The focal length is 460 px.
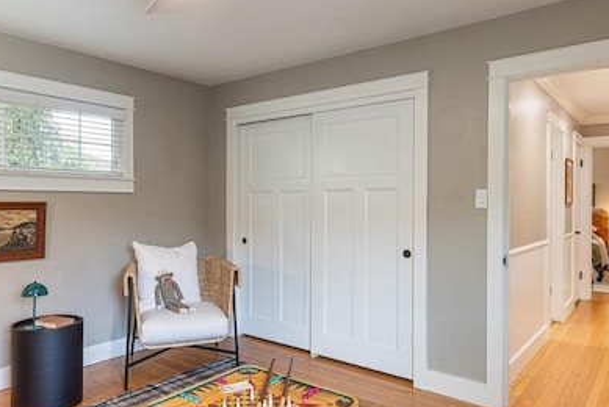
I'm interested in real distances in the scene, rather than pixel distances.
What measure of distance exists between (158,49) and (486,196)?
2392mm

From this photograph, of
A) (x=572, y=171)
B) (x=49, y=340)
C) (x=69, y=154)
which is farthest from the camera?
(x=572, y=171)

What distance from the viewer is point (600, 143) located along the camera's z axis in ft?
18.9

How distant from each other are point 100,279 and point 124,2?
1981 millimetres

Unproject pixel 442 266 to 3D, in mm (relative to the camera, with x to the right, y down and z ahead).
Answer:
(869, 404, 2949)

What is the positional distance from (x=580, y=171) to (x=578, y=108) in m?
0.86

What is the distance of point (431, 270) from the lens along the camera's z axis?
9.81 feet

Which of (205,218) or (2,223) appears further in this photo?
(205,218)

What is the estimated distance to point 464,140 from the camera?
9.38ft

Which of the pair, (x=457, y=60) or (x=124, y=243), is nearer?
(x=457, y=60)

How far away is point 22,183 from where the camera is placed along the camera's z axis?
9.55 ft

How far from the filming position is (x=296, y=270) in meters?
3.75

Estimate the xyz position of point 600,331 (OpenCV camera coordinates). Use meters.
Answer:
(2.77, 1.20, 4.43)

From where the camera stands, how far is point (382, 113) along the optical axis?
10.6 feet

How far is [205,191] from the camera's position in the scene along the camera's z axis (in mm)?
4199

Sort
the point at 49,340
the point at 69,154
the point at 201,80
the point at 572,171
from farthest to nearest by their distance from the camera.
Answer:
the point at 572,171, the point at 201,80, the point at 69,154, the point at 49,340

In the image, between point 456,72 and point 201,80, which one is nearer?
point 456,72

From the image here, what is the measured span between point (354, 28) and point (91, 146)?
2069 millimetres

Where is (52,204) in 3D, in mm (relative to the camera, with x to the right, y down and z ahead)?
(-1754, 6, 3087)

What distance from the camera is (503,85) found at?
2716 millimetres

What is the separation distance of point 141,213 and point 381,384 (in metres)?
2.22

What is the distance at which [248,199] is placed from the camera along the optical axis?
4.05 meters

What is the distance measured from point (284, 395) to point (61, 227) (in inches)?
86.1
